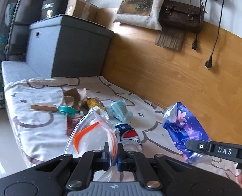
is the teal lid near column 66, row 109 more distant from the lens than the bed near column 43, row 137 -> yep
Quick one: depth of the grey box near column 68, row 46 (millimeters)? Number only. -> 592
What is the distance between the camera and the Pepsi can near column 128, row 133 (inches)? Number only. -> 13.1
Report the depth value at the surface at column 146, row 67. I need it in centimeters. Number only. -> 68.9
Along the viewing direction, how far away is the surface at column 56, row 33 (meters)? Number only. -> 0.533
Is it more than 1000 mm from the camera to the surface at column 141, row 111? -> nope
